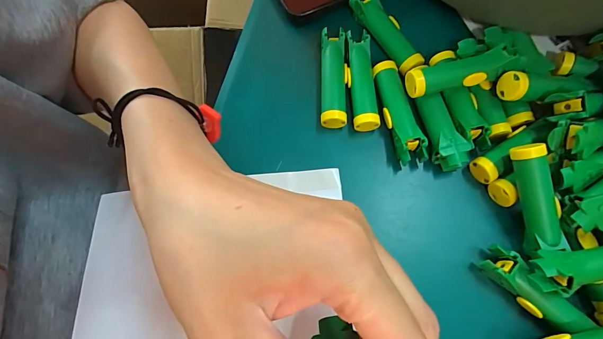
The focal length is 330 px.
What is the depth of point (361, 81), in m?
0.251
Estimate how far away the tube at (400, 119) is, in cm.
25.4
